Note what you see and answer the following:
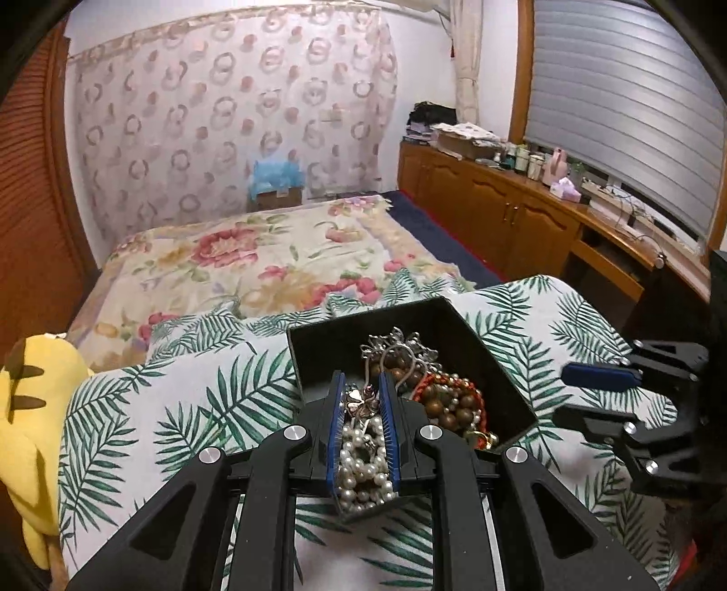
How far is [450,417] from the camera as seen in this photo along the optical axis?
0.573ft

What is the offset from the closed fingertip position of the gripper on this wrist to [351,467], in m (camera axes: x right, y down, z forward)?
(-0.006, 0.058, 0.015)

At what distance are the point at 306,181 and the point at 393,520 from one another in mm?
2029

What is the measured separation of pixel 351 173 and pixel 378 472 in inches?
81.18

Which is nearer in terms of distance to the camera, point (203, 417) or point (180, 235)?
point (203, 417)

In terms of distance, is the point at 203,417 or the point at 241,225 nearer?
the point at 203,417

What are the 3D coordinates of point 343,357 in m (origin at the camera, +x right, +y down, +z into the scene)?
(-0.015, 0.037, 0.213)

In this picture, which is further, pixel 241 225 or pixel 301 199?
pixel 301 199

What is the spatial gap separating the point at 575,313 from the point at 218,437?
43.1 cm

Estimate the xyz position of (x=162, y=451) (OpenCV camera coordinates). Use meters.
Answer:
(-0.154, 0.110, 0.154)

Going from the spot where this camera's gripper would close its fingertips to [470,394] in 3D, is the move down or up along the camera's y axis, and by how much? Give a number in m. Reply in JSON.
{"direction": "down", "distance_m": 0.027}

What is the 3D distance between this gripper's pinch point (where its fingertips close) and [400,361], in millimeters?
79

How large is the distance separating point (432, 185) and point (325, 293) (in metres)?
1.42

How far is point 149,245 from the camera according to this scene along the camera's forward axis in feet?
2.92

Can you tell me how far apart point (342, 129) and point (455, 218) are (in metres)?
1.00

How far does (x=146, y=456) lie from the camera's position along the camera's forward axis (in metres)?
0.15

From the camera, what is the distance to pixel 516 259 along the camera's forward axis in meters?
1.30

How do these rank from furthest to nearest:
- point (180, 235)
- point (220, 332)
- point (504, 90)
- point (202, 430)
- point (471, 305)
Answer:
point (504, 90) → point (180, 235) → point (220, 332) → point (471, 305) → point (202, 430)

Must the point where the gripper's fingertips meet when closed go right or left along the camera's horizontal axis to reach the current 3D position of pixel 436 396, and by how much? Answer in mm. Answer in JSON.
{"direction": "right", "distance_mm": 52}

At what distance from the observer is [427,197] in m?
1.84

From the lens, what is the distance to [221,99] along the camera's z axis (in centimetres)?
121.4

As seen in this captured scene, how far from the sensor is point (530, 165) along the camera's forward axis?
1269 millimetres

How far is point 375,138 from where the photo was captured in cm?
178.5

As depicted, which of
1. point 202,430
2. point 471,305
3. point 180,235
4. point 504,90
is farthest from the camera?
point 504,90

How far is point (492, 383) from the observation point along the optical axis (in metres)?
0.17

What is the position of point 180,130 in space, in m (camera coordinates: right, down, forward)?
(-1.149, -1.128, 1.209)

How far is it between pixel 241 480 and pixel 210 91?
6.545 ft
